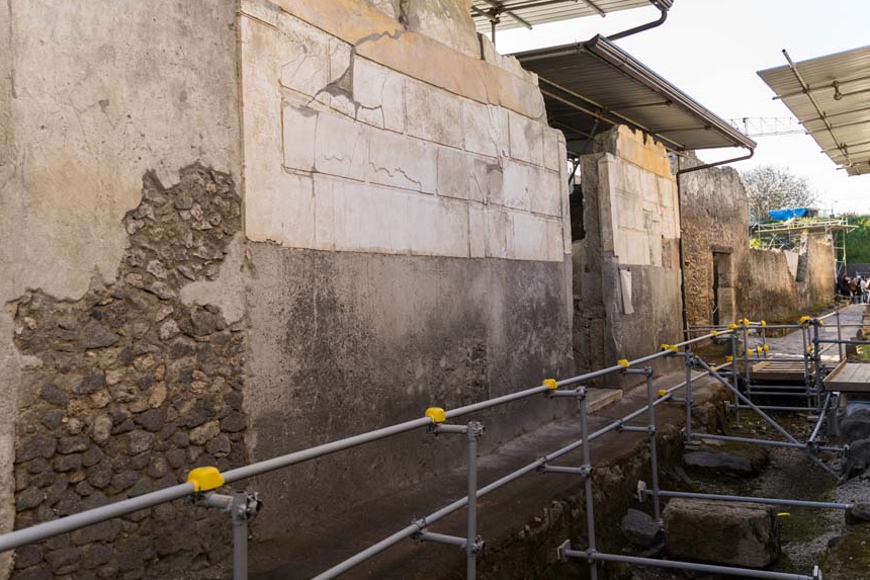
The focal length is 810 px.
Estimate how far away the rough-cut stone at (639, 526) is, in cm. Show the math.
Opposite edges: (620, 527), (662, 527)
Physical span ≈ 30.4 cm
Span in pixels = 662 - 620 = 42 px
Depth = focal length × physical span / span in pixels = 810 × 30.4 / 42 = 586.3 cm
